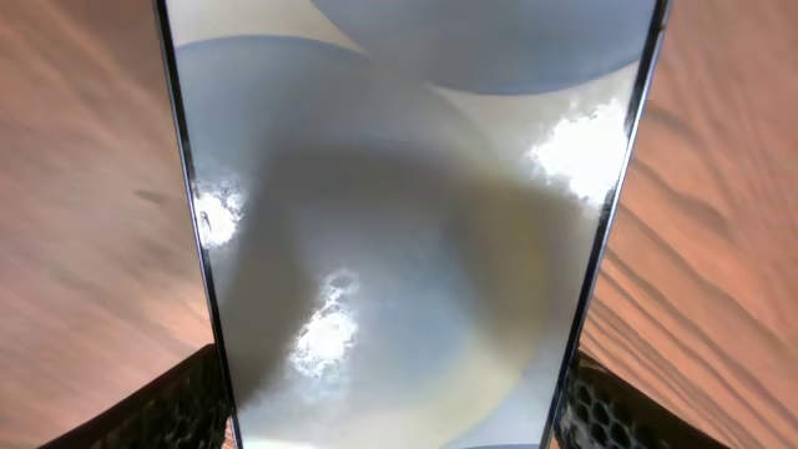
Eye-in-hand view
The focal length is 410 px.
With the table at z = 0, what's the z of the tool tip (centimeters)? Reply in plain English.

To bring its tips level with the table, the hand must descend 6 cm.

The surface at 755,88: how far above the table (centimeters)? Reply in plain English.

Relative to the table, the height of the surface at 755,88 is 0 cm.

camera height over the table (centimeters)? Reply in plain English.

The lens's height over the table is 13 cm.

